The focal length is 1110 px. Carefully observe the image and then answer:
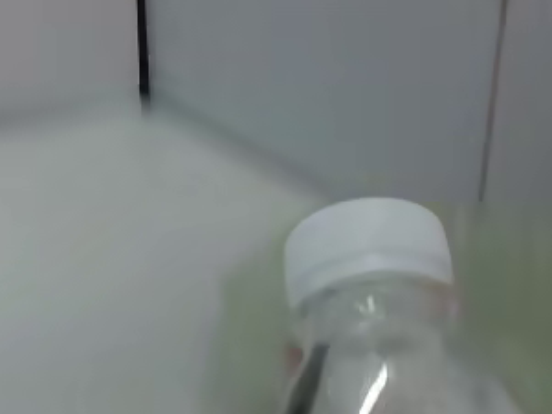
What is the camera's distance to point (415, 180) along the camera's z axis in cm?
69.7

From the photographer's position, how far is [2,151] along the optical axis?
0.836 m

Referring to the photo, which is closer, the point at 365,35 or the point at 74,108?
the point at 365,35

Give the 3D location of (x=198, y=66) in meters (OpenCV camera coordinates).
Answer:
(-0.061, -0.111, 0.893)

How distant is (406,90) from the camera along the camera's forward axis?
0.685 metres

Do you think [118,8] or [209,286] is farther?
[118,8]

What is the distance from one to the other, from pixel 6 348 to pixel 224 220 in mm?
199

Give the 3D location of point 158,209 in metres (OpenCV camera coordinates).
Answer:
(-0.078, 0.001, 0.741)

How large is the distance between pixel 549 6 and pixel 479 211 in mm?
107

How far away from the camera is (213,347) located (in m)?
0.580

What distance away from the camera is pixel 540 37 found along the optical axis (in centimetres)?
58.5

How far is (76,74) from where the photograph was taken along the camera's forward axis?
0.938 metres

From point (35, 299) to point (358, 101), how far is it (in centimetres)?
24.6

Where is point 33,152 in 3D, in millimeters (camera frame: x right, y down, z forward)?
(-183, -42, 833)

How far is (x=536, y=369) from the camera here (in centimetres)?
56.0

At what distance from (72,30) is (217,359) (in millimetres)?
438

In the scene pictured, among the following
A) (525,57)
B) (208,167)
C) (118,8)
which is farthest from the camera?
(118,8)

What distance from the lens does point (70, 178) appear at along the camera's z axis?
78.9 centimetres

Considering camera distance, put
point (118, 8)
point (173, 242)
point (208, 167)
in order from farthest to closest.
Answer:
point (118, 8) > point (208, 167) > point (173, 242)

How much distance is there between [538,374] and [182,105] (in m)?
0.457

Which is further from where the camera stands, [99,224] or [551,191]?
[99,224]

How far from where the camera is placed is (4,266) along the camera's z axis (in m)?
0.664

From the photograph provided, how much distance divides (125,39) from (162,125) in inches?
4.08
